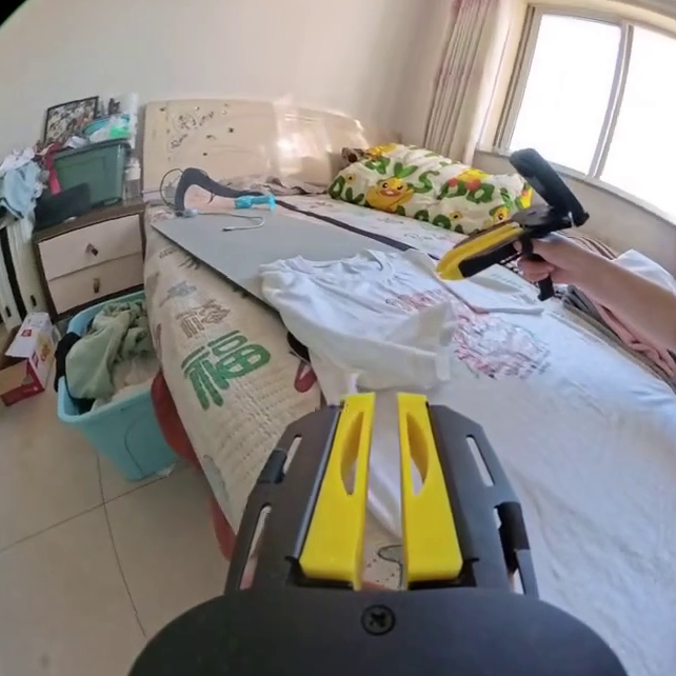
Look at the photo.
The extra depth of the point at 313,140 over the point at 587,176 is 0.71 m.
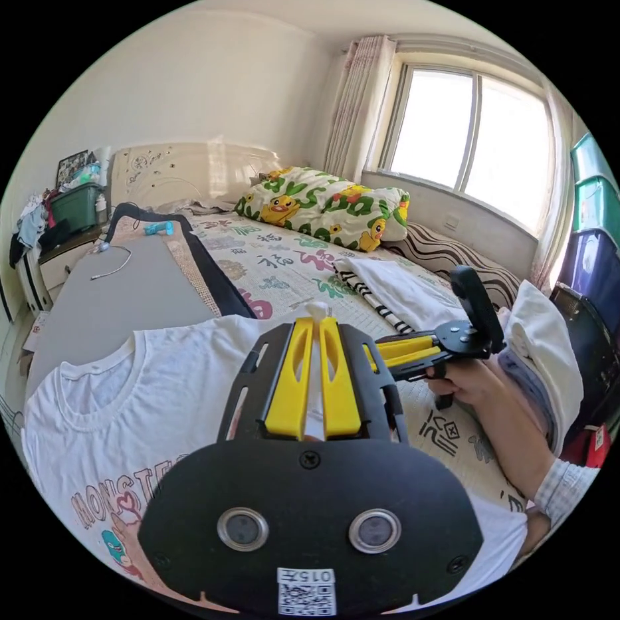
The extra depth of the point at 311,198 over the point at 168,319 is 0.75 m.
